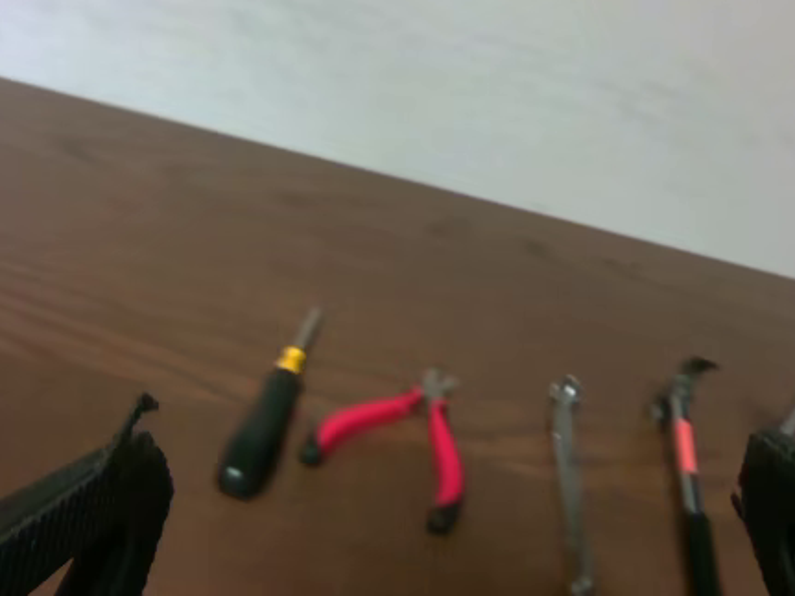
how far r the fingers from the black-handled screwdriver at column 255, row 445
(in mm) A rough figure will do. Tell me briefly.
I estimate 208 mm.
Relative to where the hand is now, is the wrench at column 567, row 392 left or right? Tell me briefly.
right
Should the hand be moved left or right to match up with the pliers at column 377, row 412? Tell me briefly.
Going by the photo, left.
Along the gripper's pointing direction, would the pliers at column 377, row 412 lie beyond a 500 mm advance? True or false?
false
Along the approach direction, how far is the wrench at column 567, row 392 past the fingertips? (in mm) A rough figure will do. Tell me briefly.
Something like 247 mm.
